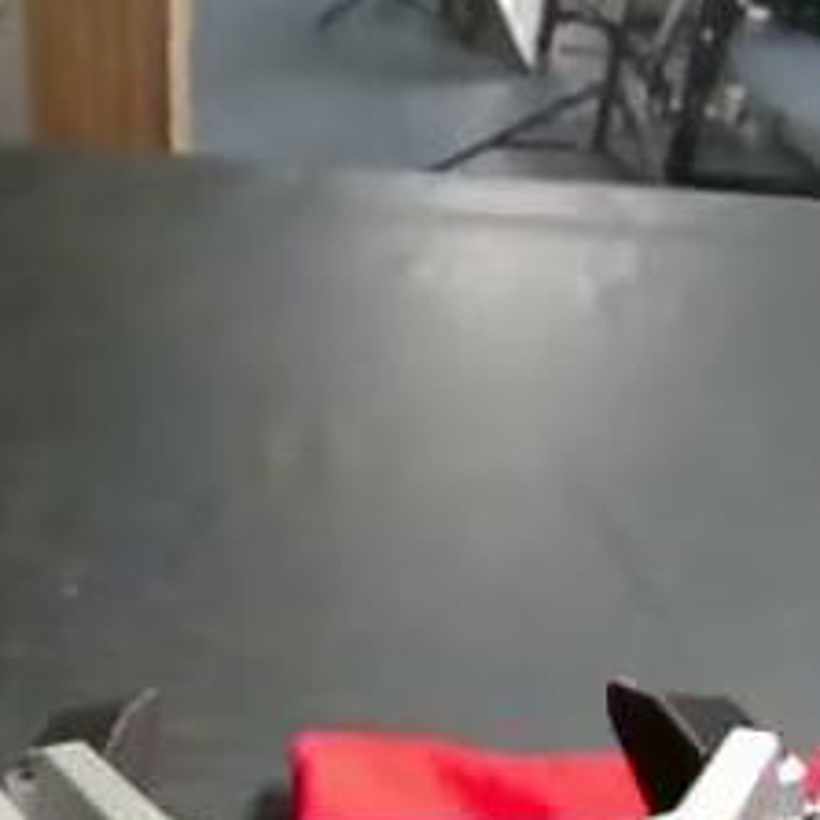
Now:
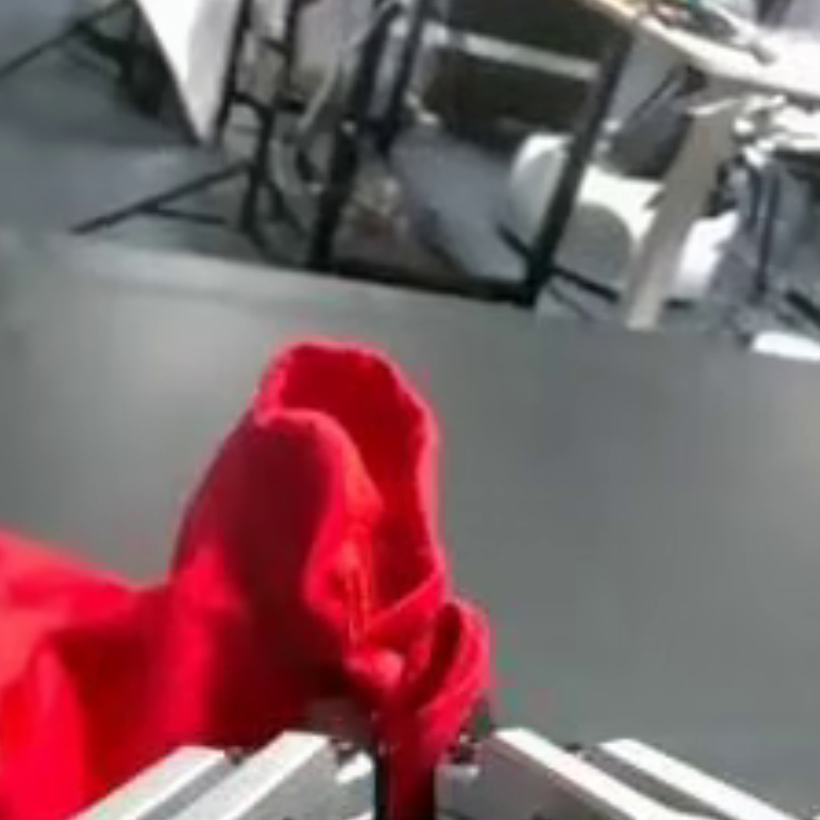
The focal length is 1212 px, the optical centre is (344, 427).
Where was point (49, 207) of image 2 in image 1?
[395, 148]
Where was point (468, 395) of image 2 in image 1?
out of view
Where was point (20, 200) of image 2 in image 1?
[368, 147]
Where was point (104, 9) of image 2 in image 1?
out of view
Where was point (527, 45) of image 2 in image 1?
out of view
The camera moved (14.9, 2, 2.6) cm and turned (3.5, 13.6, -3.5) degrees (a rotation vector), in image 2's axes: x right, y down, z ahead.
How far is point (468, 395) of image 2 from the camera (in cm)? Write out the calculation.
Match in image 1: out of view, so can't triangulate
Depth ≈ 55.5 cm
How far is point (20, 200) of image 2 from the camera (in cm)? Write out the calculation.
Match in image 1: (368, 147)
Lens distortion: small
Without the rotation = (368, 147) rotated by (-3.5, -13.6, 3.5) degrees = (93, 212)
Disparity in x = 93 - 20 = 73 px
Pixels from centre = 93 - 344 = -251 px
Depth = (focal length * move right - pixels from centre * move ahead) / disparity = (1212 * 14.9 - (-251) * 2.6) / 73 = (18058.8 - (-652.6)) / 73 = 18711.4 / 73 = 256.3 cm
